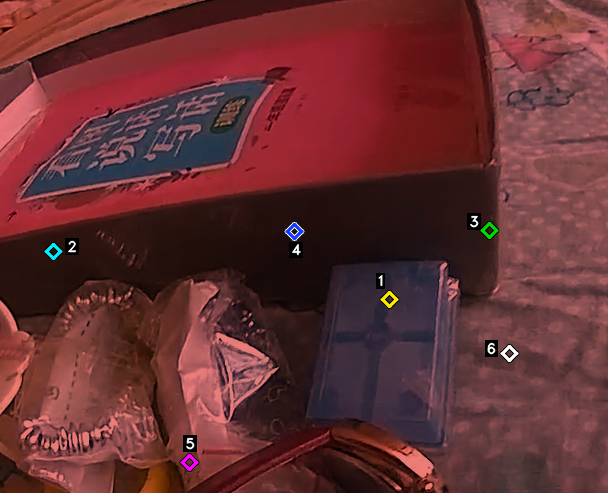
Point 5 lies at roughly 11.8 centimetres from the camera.
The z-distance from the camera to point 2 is 16.2 centimetres.
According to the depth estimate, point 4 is 14.3 centimetres from the camera.
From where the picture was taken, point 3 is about 13.3 centimetres away.
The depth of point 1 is 13.2 centimetres.
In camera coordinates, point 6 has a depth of 13.5 centimetres.
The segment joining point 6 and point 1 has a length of 3.5 centimetres.
